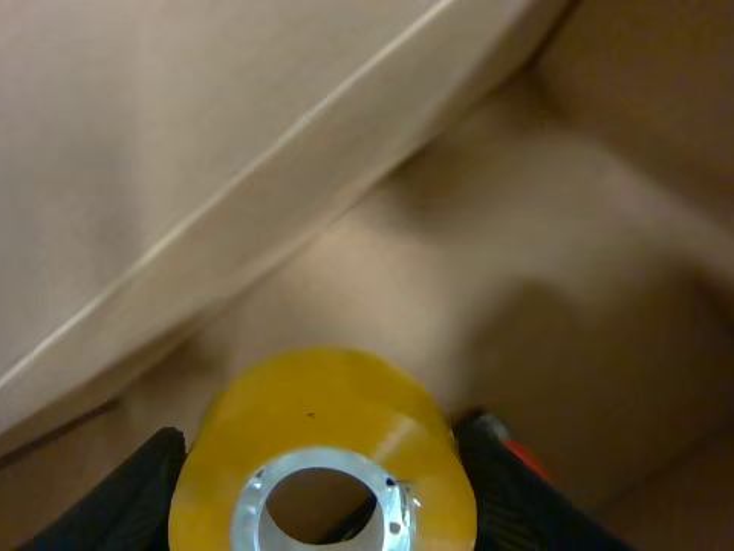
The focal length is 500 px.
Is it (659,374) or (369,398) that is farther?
(659,374)

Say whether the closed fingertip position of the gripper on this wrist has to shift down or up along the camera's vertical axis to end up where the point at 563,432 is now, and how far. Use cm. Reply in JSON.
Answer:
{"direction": "down", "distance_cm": 1.9}

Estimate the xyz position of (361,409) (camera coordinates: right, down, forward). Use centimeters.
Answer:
(-0.1, 2.0, 7.4)

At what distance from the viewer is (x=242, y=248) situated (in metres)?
0.120

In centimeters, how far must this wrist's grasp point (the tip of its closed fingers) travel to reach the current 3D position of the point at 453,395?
8.8

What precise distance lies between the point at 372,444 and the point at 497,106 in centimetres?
13.2

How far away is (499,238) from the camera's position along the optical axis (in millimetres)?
170

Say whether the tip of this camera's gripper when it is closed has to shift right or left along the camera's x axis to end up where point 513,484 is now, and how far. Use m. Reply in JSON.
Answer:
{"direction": "right", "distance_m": 0.029}

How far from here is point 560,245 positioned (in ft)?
0.555

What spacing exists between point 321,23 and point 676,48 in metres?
0.082

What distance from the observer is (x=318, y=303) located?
0.175 metres

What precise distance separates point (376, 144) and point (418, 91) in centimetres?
2.0

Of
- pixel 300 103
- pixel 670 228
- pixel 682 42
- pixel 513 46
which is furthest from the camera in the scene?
pixel 670 228

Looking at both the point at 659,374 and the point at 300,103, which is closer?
the point at 300,103

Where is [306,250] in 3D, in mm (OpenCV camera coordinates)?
(-21, -9, 174)

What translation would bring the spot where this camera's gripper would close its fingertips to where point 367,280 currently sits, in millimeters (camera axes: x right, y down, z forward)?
(9, -32, 79)

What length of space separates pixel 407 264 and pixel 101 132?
0.363ft

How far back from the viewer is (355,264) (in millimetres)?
173

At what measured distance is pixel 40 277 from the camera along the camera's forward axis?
0.079m

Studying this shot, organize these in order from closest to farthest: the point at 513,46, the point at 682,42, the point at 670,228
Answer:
the point at 682,42
the point at 513,46
the point at 670,228

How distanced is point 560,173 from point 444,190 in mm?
38

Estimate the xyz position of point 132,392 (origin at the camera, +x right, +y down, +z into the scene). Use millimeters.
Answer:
(-89, 44, 181)

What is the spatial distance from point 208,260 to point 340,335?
78mm

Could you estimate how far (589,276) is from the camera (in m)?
0.169

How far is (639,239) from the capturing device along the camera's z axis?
16.8 cm

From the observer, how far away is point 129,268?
0.253ft
